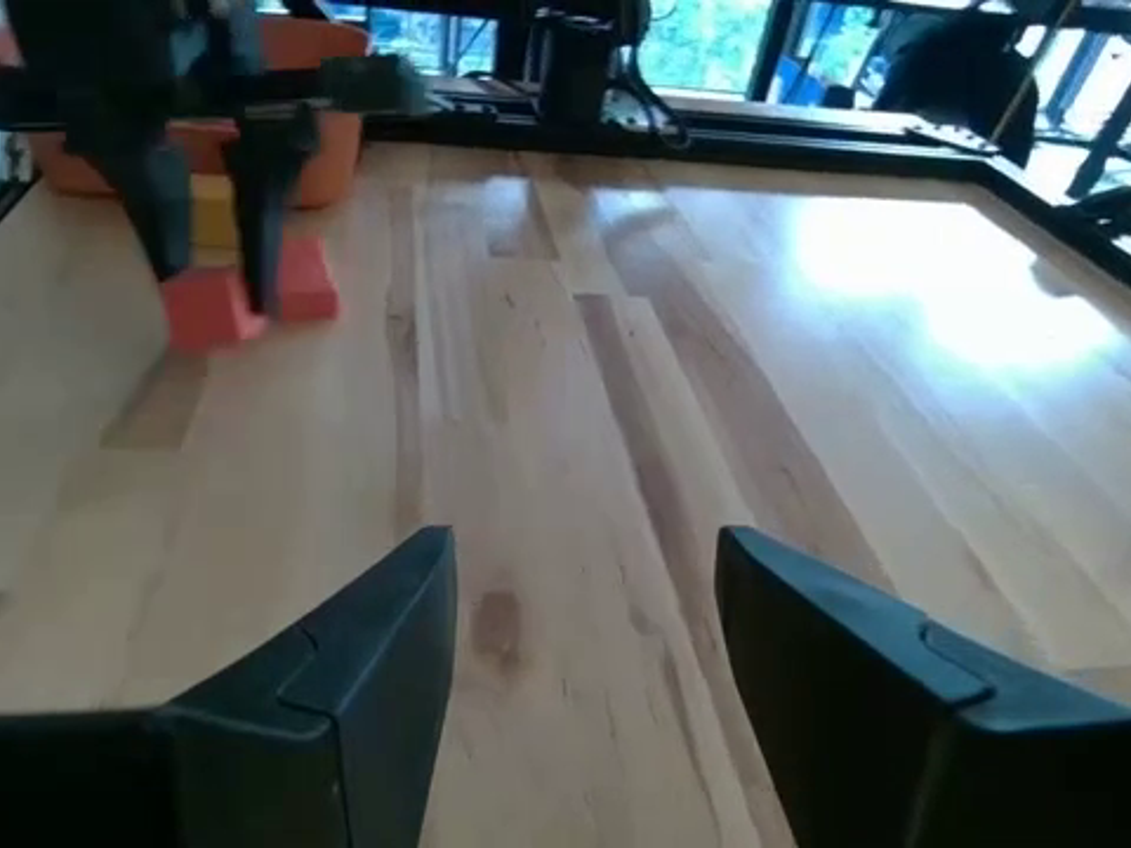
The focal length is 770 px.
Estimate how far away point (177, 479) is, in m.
0.287
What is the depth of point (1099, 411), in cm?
40.4
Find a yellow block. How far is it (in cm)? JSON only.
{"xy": [213, 213], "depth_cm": 41.2}
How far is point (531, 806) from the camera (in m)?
0.210
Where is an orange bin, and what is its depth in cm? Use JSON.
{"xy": [302, 43], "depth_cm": 50.9}
